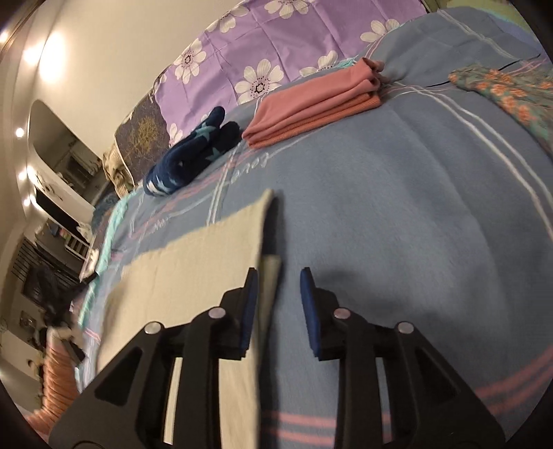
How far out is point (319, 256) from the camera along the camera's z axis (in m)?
0.144

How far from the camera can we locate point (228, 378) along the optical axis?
0.397 feet

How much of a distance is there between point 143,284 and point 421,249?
14.64 inches

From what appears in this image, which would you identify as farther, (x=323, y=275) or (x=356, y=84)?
(x=356, y=84)

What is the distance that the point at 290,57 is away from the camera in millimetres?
672

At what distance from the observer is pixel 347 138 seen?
0.634ft

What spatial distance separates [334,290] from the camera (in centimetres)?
12.4

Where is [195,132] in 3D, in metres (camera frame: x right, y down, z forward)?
(-0.174, -0.186, 0.405)

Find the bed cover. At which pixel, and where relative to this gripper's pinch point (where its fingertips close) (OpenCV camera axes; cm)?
[397, 220], offset (7.4, -3.6, -1.2)

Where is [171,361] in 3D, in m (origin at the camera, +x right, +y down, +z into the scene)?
(-0.042, 0.056, 0.063)

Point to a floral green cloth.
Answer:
(511, 93)

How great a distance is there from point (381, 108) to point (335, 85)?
2.57 inches

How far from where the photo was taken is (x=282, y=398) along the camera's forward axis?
3.95 inches

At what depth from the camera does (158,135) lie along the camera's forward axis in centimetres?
103.4

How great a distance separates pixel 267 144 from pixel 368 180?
178mm

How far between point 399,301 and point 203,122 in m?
0.484

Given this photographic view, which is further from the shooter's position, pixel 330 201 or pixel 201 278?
pixel 201 278

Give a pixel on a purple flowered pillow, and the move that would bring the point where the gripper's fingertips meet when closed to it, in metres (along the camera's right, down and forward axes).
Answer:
(249, 52), offset (-0.122, -0.758, 0.573)

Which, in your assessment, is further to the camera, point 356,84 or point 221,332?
point 356,84

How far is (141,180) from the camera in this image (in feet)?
3.888
